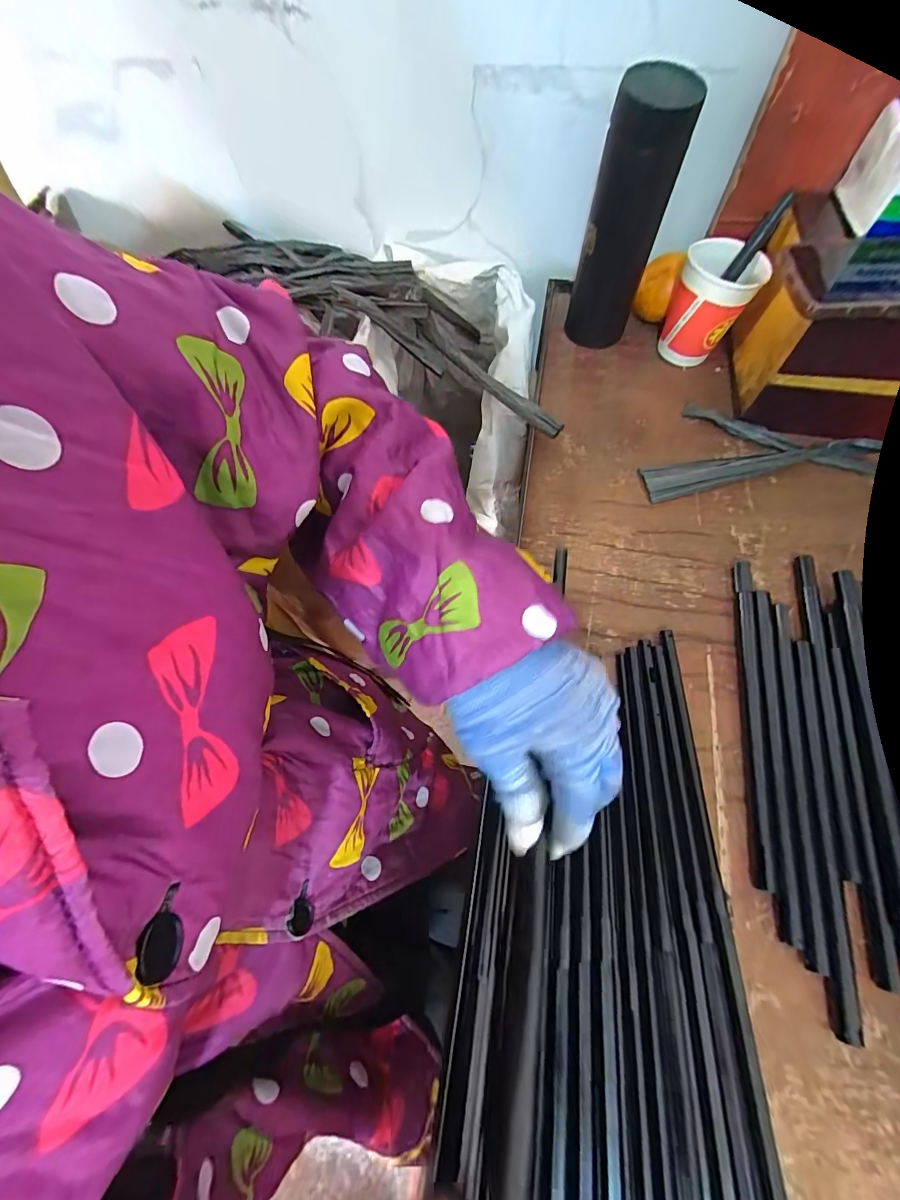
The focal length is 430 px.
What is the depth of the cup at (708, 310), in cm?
43.6
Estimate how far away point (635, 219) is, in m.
0.37
